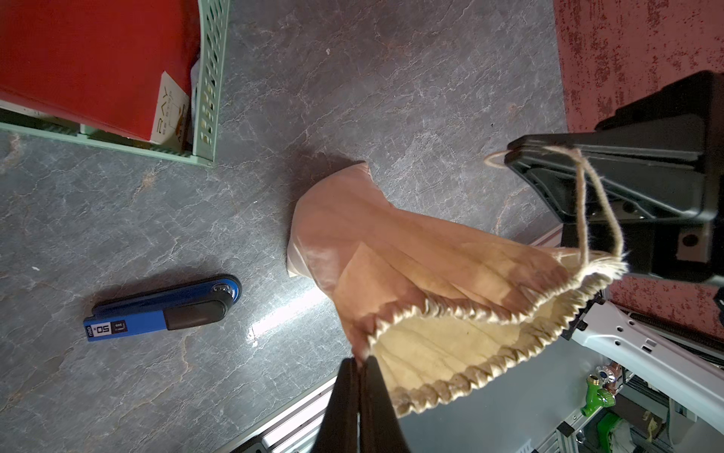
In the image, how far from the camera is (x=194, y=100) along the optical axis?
275mm

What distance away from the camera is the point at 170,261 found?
320 mm

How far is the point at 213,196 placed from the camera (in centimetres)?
32.6

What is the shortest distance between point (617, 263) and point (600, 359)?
84.0cm

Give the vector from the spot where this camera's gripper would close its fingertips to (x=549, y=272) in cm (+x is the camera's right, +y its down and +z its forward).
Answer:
(8.9, -3.0, 2.5)

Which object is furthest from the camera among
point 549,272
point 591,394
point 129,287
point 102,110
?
point 591,394

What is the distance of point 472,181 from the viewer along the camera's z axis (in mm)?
467

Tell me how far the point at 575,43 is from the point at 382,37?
1.459 feet

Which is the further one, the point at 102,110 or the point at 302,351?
the point at 302,351

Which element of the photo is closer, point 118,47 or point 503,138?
point 118,47

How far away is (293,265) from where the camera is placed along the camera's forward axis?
14.06 inches

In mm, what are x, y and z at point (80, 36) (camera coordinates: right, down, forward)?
(-138, -87, 125)

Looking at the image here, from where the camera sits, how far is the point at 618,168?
0.128 meters

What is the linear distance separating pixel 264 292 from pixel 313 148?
0.674ft

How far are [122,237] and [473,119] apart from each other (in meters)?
0.537

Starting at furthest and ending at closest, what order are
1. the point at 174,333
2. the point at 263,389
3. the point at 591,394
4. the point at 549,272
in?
the point at 591,394, the point at 263,389, the point at 174,333, the point at 549,272

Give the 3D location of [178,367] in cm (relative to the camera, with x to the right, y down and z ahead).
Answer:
(-24.2, 17.9, 34.1)

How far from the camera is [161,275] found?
0.319 m

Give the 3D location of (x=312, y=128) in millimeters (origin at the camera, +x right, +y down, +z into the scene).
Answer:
(-66, -126, 356)

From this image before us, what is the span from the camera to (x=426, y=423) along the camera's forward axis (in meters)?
0.509

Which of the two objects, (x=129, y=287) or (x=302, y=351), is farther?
(x=302, y=351)

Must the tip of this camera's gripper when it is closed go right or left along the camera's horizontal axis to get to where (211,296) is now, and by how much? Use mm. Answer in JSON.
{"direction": "left", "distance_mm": 172}

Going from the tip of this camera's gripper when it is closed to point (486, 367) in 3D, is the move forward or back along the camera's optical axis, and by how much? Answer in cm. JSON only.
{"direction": "forward", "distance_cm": 2.5}

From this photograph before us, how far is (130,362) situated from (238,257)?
6.89 inches

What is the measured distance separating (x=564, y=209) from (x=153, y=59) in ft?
1.025

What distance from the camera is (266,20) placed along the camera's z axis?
318mm

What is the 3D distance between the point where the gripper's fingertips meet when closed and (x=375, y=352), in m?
0.013
